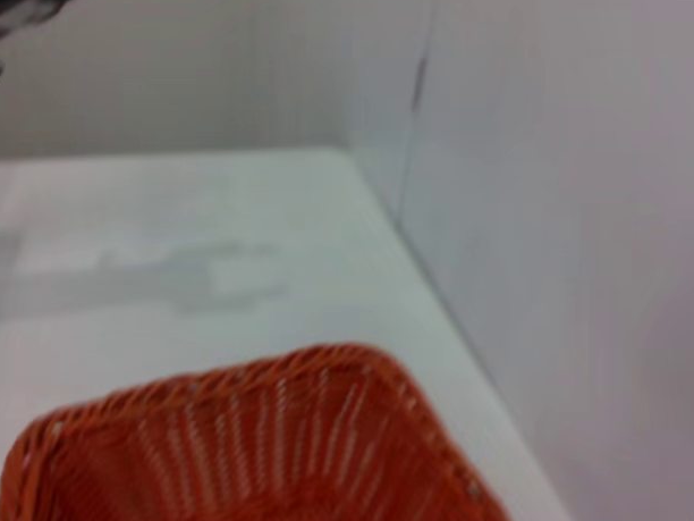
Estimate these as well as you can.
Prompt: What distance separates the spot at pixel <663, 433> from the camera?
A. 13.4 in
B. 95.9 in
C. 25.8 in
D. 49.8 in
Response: A. 13.4 in

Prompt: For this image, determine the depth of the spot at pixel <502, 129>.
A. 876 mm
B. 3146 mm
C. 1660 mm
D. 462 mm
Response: D. 462 mm

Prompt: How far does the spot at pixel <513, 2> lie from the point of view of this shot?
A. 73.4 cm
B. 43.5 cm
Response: B. 43.5 cm

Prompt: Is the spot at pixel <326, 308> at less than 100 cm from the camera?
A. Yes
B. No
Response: A. Yes

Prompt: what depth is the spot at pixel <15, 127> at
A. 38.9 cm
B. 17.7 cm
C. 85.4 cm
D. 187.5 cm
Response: C. 85.4 cm

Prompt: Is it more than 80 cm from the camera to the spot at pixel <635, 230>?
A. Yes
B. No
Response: B. No

